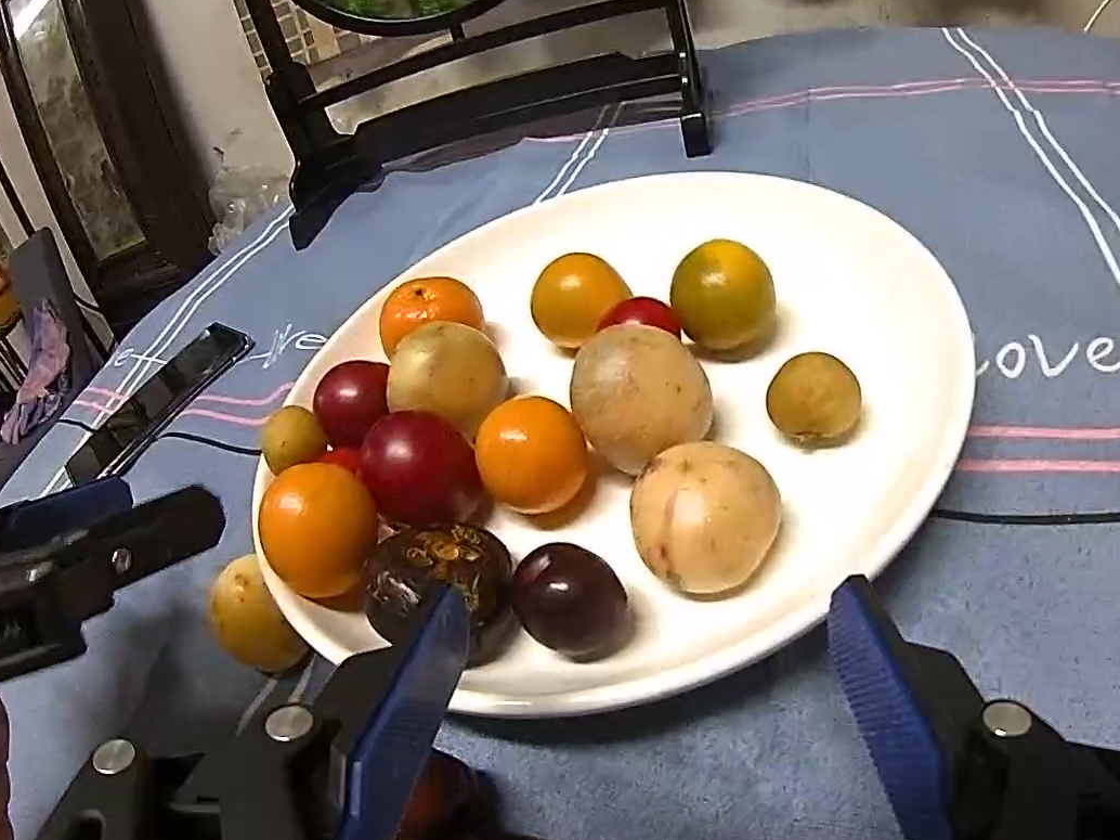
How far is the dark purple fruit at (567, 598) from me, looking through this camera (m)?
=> ~0.151 metres
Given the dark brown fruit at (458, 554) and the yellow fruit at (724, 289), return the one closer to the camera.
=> The dark brown fruit
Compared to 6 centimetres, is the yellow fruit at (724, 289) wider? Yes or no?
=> No
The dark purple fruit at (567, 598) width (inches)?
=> ~1.2 inches
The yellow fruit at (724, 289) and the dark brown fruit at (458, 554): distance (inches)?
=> ~4.8 inches
